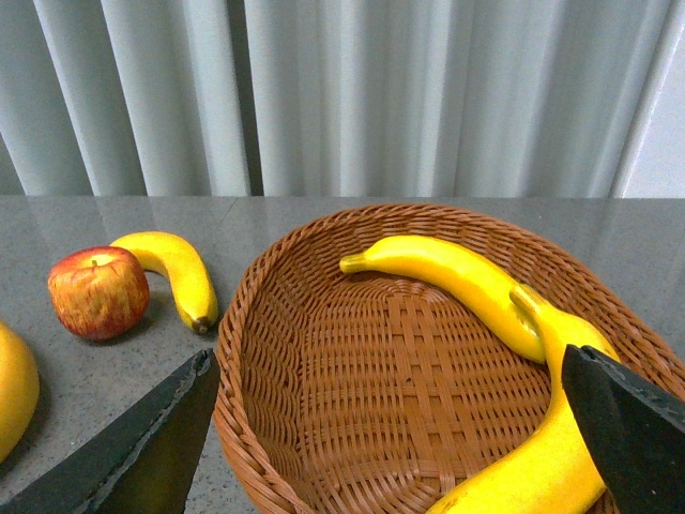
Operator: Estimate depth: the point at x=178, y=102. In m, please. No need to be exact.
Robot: 0.60
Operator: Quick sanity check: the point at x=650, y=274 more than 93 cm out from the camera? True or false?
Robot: false
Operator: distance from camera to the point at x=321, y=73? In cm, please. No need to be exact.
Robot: 58
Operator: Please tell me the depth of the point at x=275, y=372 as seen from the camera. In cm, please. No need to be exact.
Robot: 27
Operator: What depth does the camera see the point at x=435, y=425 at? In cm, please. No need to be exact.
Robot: 26
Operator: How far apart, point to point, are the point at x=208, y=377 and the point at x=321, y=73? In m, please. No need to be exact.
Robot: 0.56
